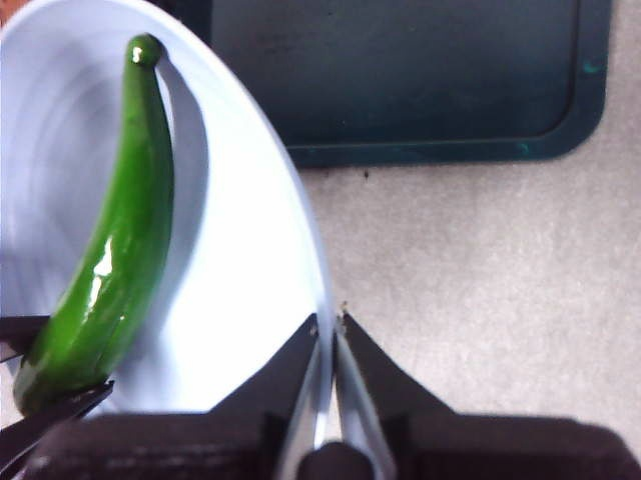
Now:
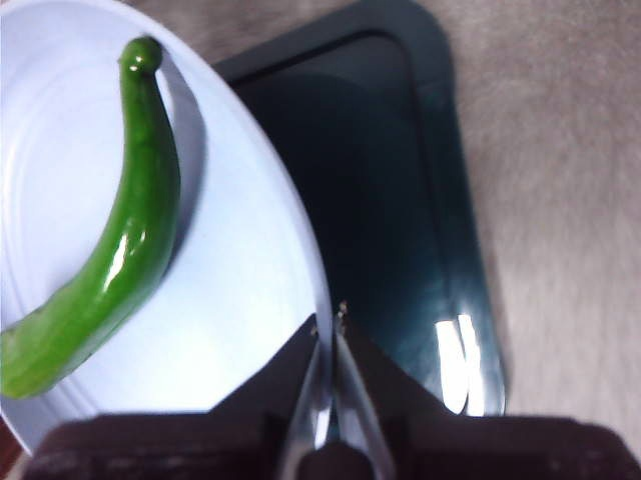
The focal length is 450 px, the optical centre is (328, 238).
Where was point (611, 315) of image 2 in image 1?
out of view
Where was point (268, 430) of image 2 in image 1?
on the gripper
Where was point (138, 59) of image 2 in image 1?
moved
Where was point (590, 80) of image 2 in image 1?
out of view
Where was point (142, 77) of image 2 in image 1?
moved
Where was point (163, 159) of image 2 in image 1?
moved
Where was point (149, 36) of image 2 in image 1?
moved
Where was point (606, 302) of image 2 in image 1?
out of view
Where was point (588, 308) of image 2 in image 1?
out of view
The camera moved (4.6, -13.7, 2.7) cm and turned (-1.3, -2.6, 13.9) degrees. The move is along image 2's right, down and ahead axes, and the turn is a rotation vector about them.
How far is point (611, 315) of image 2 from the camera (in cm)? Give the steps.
Same point in image 1: out of view, so can't triangulate
Depth by eye ≈ 14.6 cm
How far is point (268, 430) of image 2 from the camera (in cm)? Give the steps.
Same point in image 1: it moves with the camera, so can't triangulate
Depth by eye ≈ 6.3 cm
